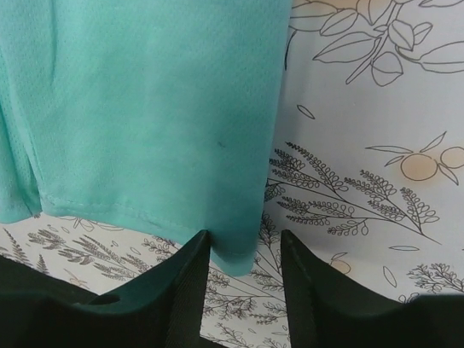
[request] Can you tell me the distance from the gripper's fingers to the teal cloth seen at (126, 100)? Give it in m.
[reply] 0.074
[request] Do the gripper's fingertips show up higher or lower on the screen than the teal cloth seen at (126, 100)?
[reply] lower
